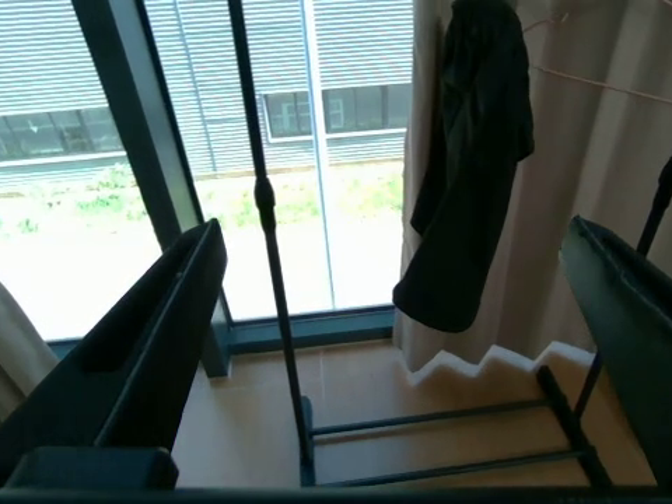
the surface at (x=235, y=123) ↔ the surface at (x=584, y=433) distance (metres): 1.29
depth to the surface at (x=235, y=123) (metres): 1.19
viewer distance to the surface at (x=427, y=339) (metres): 1.36
